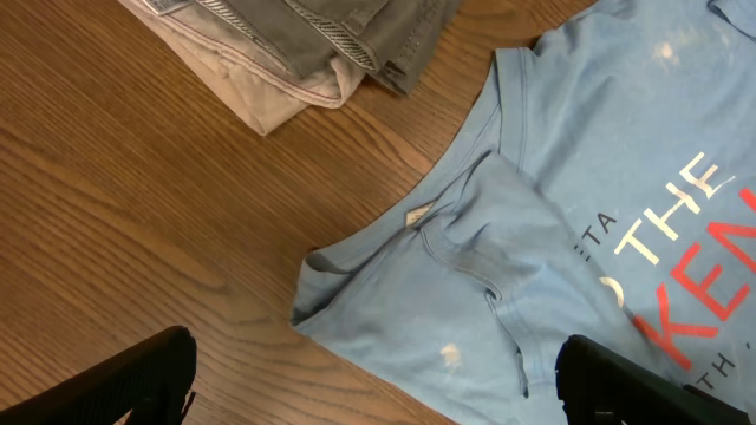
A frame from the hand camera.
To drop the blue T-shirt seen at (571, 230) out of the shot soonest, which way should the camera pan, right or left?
left
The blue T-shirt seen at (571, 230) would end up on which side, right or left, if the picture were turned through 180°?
left
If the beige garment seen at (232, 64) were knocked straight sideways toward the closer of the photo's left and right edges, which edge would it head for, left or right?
left
